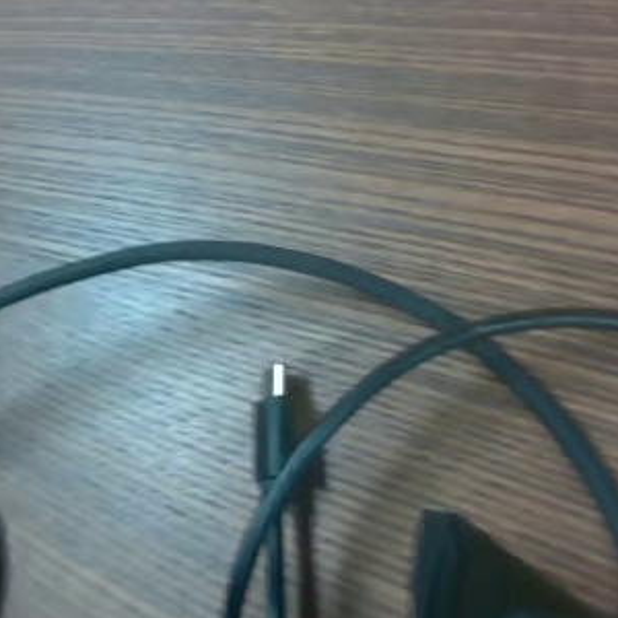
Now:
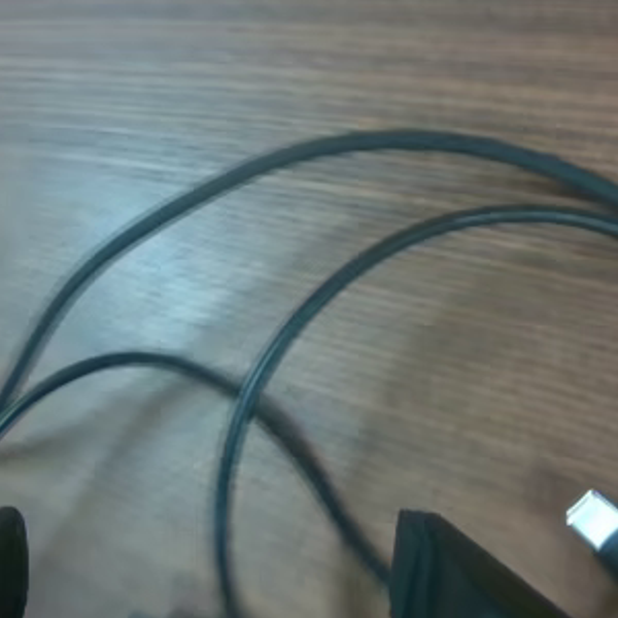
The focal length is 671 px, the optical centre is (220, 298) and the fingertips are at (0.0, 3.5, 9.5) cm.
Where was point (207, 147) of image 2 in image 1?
[111, 231]
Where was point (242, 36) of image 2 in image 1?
[155, 115]
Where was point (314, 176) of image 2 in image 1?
[209, 268]
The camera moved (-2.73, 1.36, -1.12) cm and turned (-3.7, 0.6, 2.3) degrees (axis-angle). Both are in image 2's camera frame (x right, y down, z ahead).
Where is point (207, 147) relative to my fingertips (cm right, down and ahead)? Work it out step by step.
Same point in image 1: (111, 231)
Lens distortion: small
Corrected for the turn = (111, 231) rotated by (3.7, -0.6, -2.3) degrees = (99, 191)
Parallax in x = 99 - 207 = -108 px
Pixels from centre = 99 - 220 = -121 px
Depth = (focal length × move right - pixels from centre × move ahead) / parallax = (671 × (-2.73) - (-121) × (-1.12)) / (-108) = (-1831.83 - 135.52) / (-108) = -1967.35 / (-108) = 18.2 cm
Right of the camera = (x - centre x) × depth / focal length = (207 - 220) × 18.2 / 671 = -0.4 cm
Down from the camera = (y - centre y) × depth / focal length = (147 - 298) × 18.2 / 671 = -4.1 cm
Offset = (right, down, depth) - fingertips = (-0.4, -4.1, 18.2) - (0.0, 3.5, 9.5) = (-0.4, -7.6, 8.7) cm
Between the fingers? no
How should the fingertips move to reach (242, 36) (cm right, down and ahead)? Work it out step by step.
Same point in image 1: (155, 115)
Lens distortion: small
Corrected for the turn = (155, 115) rotated by (3.7, -0.6, -2.3) degrees = (138, 70)
Parallax in x = 138 - 242 = -104 px
Pixels from centre = 138 - 220 = -82 px
Depth = (focal length × move right - pixels from centre × move ahead) / parallax = (671 × (-2.73) - (-82) × (-1.12)) / (-104) = (-1831.83 - 91.84) / (-104) = -1923.67 / (-104) = 18.5 cm
Right of the camera = (x - centre x) × depth / focal length = (242 - 220) × 18.5 / 671 = 0.6 cm
Down from the camera = (y - centre y) × depth / focal length = (36 - 298) × 18.5 / 671 = -7.2 cm
Offset = (right, down, depth) - fingertips = (0.6, -7.2, 18.5) - (0.0, 3.5, 9.5) = (0.6, -10.7, 9.0) cm
Between the fingers? no
